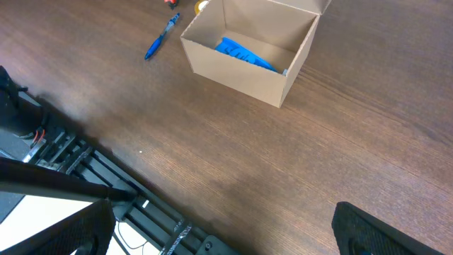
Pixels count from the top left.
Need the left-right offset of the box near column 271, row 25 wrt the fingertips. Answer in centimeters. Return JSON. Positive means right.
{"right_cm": 8.8}
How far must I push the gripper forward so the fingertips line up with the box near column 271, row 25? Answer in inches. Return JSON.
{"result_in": 16.3}
